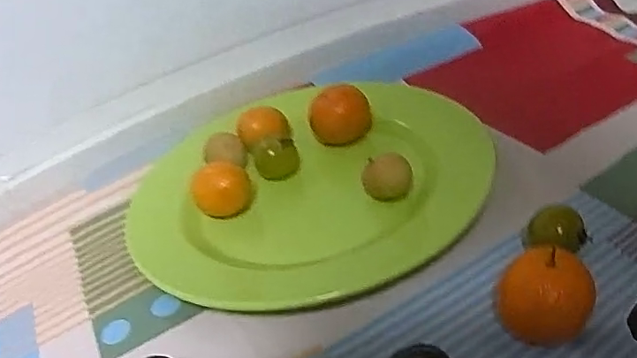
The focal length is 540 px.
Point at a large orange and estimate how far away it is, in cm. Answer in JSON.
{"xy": [547, 286], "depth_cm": 19.4}
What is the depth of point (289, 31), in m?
0.402
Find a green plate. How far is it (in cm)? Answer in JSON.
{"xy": [312, 239], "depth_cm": 28.3}
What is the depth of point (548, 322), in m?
0.192
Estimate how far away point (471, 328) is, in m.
0.227
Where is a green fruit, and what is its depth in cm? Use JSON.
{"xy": [557, 226], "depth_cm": 23.5}
